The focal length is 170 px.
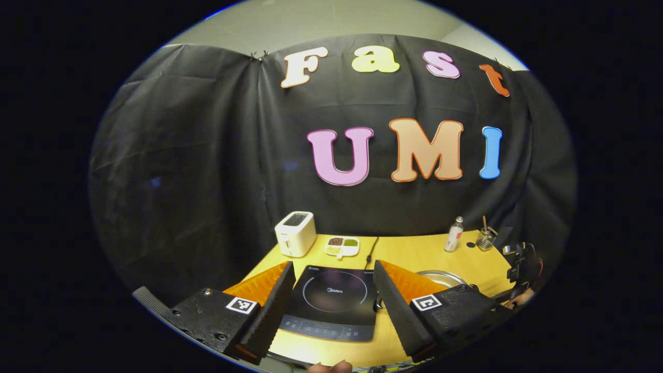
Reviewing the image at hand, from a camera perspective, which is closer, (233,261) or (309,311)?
(309,311)

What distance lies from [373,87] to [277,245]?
36.88 inches

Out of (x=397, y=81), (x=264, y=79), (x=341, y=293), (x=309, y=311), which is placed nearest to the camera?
(x=309, y=311)

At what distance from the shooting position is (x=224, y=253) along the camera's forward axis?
66.6 centimetres

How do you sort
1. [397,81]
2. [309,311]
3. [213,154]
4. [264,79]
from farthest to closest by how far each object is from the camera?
[264,79], [213,154], [397,81], [309,311]

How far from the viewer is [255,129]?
77.5 cm

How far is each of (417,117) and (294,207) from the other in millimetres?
787

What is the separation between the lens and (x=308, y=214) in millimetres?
776

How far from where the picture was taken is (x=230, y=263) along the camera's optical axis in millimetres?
690

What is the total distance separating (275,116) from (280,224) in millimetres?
614

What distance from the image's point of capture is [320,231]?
89.0 centimetres

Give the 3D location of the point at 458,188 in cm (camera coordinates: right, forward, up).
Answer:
(57.5, 59.8, 0.7)

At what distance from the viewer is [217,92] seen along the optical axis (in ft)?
1.734

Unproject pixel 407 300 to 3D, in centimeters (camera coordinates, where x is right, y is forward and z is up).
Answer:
(4.7, 7.3, -7.8)

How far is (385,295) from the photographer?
0.328 feet

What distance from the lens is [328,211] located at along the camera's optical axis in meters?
0.836

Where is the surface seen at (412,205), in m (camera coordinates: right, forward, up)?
(0.361, 0.686, -0.080)

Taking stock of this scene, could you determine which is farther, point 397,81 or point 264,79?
point 264,79

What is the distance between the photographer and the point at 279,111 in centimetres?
75.3

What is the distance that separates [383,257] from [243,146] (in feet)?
2.968

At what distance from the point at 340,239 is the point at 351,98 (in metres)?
0.740

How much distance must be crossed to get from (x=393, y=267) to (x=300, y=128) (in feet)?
2.527

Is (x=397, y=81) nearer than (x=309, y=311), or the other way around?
(x=309, y=311)
